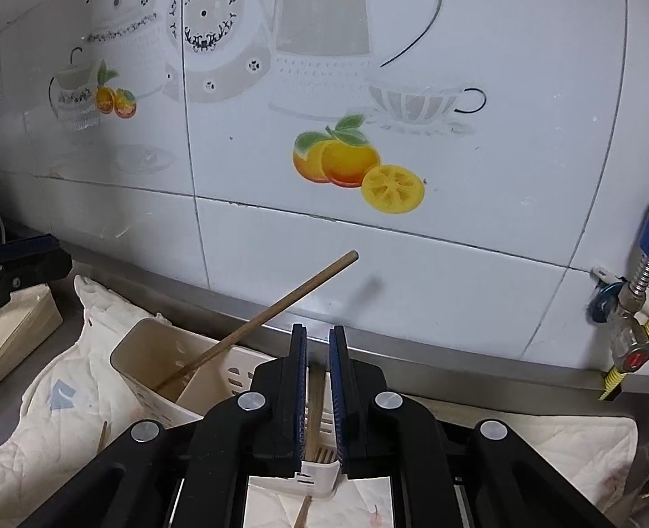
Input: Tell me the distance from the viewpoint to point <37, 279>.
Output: 13.8 centimetres
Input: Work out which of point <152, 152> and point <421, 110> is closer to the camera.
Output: point <421, 110>
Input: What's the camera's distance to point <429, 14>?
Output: 16.5 centimetres
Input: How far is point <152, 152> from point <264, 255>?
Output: 14.8 centimetres
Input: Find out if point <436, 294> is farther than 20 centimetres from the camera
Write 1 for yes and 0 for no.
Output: 1
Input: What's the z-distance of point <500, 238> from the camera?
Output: 23.4 centimetres
